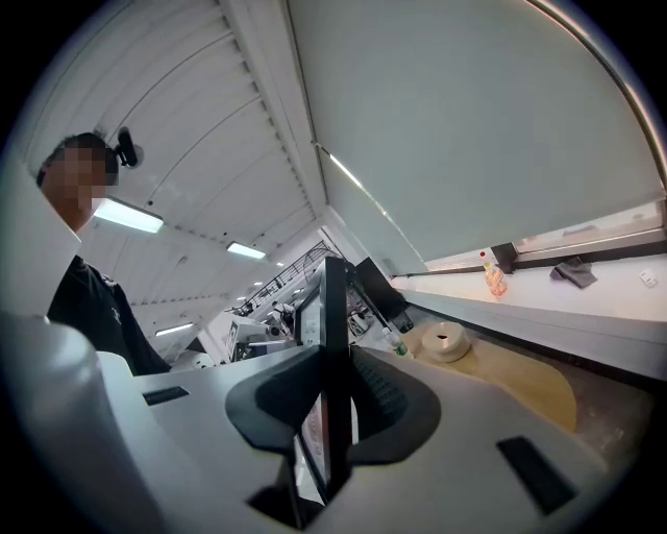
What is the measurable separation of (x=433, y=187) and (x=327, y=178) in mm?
2255

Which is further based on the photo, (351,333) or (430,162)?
(351,333)

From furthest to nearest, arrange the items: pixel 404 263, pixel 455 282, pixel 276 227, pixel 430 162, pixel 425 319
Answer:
pixel 276 227, pixel 404 263, pixel 425 319, pixel 455 282, pixel 430 162

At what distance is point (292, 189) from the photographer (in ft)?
10.30

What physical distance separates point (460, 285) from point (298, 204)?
376.2 centimetres

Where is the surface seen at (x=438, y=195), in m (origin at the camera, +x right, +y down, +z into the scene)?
(0.770, -0.556, 0.984)

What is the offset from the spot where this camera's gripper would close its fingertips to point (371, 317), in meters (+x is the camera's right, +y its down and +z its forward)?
(0.861, 1.048, 3.412)

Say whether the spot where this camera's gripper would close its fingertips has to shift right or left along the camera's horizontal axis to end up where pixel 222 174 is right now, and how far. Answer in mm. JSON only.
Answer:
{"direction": "left", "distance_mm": 1598}

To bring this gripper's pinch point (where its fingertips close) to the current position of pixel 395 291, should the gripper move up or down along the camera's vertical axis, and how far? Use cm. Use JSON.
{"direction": "down", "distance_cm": 33.7}

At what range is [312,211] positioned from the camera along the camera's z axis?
4540mm

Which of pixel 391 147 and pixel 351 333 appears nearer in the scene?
pixel 391 147

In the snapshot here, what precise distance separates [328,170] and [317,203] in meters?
1.44

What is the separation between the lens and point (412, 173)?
1.06 meters

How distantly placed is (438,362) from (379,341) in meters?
1.88

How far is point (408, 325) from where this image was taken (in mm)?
2127

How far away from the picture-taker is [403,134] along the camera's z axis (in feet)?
2.75

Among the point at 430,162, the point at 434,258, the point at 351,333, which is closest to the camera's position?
the point at 430,162

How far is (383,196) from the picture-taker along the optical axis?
165.8 cm

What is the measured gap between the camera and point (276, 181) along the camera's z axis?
2653 millimetres

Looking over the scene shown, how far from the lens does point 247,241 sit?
3567 millimetres

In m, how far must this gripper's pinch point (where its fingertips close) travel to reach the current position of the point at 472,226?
1.27

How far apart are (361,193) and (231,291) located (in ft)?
17.19

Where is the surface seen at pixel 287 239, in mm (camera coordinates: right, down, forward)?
(-1546, -1001, 4942)

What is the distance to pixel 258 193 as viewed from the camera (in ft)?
8.51

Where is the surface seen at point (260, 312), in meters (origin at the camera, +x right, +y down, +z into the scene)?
(-3.024, 1.710, 5.918)

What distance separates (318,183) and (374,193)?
170.7 centimetres
